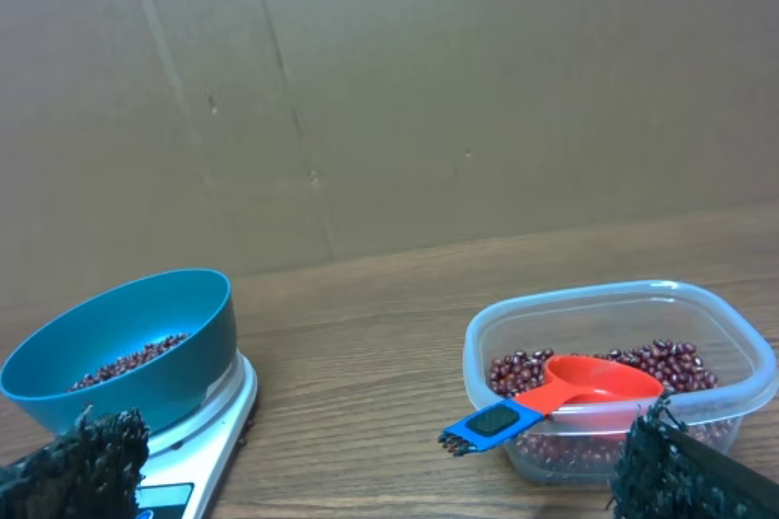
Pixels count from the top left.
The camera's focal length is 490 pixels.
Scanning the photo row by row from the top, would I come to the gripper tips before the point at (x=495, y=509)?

yes

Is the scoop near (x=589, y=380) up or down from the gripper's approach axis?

down

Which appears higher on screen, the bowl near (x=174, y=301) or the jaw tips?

the bowl near (x=174, y=301)

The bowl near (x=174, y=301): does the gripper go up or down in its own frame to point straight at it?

down

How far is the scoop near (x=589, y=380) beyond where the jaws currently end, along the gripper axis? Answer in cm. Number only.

15.7

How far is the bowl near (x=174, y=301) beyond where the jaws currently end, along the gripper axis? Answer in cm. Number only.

31.6

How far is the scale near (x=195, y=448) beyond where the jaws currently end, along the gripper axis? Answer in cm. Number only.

18.8

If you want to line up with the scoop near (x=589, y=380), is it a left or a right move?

right

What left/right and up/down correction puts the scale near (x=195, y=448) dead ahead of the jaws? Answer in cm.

13.8 to the left, then 19.6 down

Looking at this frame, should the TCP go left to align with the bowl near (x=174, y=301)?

yes

